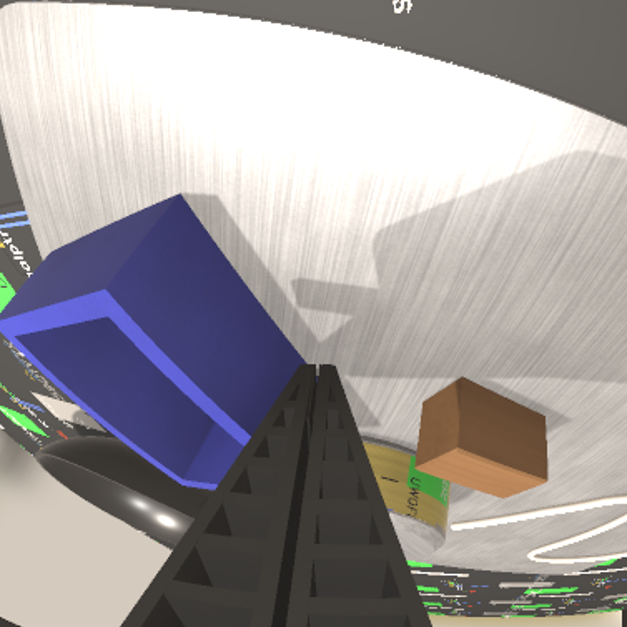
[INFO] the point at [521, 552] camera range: 0.282 m.
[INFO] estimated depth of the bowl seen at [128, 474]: 0.216 m.
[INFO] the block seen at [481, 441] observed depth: 0.124 m.
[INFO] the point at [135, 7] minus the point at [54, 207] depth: -0.052 m.
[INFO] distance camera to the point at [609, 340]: 0.110 m.
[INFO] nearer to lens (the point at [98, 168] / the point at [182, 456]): The point at [98, 168].
